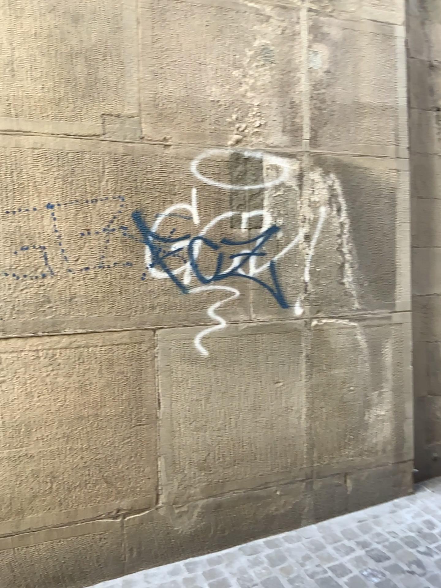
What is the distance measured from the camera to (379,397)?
9.41 ft

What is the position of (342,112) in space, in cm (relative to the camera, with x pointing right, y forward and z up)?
(66, 270, 99)

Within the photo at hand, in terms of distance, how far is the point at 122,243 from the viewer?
233 centimetres

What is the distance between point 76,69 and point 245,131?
86cm

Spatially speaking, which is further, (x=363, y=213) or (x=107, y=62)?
(x=363, y=213)

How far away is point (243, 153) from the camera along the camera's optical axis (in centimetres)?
251

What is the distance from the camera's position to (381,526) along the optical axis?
8.80ft

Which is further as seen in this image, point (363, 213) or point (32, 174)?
point (363, 213)

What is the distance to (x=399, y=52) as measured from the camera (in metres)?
2.81

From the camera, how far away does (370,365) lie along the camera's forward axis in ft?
9.30

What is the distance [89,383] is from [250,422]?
869 millimetres

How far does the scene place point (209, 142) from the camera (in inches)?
96.6

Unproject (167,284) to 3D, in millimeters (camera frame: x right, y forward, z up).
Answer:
(-264, 2412, 37)

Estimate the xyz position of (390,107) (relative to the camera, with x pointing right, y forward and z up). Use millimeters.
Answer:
(964, 2797, 1051)

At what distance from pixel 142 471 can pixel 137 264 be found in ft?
3.34

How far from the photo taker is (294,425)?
269 centimetres

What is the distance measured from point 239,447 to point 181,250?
1081 mm

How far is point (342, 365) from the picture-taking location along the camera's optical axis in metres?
2.77

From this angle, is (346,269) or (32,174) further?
(346,269)

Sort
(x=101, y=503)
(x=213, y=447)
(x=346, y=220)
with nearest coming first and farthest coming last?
(x=101, y=503) → (x=213, y=447) → (x=346, y=220)

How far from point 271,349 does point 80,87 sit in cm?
158

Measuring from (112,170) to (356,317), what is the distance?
154 centimetres

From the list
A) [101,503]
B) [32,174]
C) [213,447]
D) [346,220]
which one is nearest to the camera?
[32,174]
